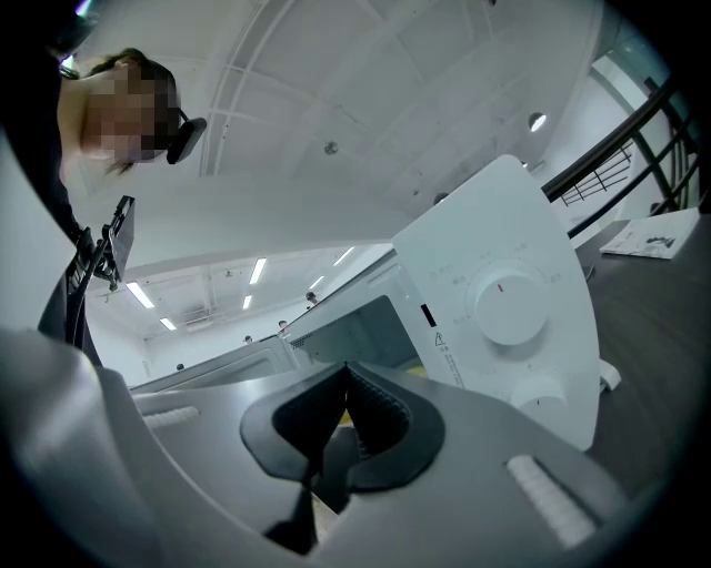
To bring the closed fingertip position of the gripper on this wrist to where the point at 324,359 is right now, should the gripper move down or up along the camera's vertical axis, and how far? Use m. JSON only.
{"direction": "down", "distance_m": 0.144}

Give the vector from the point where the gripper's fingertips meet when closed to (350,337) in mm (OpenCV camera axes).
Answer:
(5, 116, 374)

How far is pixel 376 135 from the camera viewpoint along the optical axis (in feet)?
7.827

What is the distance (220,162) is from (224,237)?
118.2 cm

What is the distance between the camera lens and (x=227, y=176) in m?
1.826

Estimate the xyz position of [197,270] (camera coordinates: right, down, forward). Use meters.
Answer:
(-3.319, -0.227, 2.890)

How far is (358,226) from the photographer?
325.0 cm

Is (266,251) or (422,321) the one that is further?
(266,251)

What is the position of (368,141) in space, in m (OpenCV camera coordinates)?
(0.301, -2.434, 2.442)

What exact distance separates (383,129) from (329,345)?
3420 millimetres

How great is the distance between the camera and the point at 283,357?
0.329m

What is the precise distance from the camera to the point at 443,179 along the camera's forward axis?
12.923 ft

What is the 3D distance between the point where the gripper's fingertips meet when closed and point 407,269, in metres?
0.079

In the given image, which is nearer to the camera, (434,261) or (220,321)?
(434,261)

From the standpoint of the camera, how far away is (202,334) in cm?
429.9

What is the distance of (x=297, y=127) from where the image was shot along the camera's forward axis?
1.832 m

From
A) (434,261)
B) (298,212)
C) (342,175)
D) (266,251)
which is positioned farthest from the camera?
(342,175)

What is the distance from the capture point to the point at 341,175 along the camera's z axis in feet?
9.604

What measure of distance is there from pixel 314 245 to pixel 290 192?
975 millimetres

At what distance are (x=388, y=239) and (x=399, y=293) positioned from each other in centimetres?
389.7

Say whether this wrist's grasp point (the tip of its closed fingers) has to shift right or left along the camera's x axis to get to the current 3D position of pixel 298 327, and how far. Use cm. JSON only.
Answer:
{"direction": "left", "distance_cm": 9.0}

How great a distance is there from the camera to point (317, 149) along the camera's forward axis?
7.482ft

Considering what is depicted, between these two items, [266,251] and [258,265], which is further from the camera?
[258,265]

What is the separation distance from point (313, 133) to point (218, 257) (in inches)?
86.88

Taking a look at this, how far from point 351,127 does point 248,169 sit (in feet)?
5.681

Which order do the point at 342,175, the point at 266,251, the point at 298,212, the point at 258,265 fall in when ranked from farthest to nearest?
1. the point at 258,265
2. the point at 342,175
3. the point at 298,212
4. the point at 266,251

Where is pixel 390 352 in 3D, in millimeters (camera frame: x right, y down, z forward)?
(118, 214, 474)
